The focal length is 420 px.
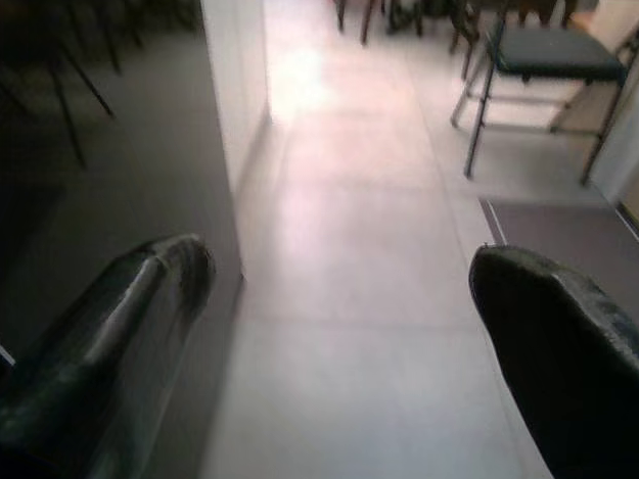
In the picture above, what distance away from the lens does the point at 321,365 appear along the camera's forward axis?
954mm

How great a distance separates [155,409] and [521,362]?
0.234ft

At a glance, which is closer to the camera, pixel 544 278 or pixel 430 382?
pixel 544 278

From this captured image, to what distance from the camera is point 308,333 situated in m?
1.011

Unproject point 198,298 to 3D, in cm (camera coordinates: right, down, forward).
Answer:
(-2.9, 1.4, 9.8)

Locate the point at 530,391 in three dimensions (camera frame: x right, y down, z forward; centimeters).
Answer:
(4.1, 3.0, 7.9)

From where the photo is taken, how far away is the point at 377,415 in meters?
0.877

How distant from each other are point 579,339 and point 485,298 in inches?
1.23

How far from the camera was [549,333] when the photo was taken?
7.3 cm

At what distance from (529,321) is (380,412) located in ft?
2.889

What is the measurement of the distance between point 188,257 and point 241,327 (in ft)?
3.190

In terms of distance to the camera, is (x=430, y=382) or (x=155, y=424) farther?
(x=430, y=382)

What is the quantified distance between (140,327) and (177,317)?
1.8 centimetres

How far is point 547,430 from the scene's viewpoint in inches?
2.94

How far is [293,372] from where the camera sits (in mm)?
945

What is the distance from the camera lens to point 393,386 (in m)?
0.916

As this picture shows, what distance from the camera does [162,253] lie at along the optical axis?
8.0cm

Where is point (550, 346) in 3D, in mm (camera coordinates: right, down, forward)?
(41, 19, 73)

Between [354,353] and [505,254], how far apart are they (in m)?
0.924

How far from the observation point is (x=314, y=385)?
92.1cm
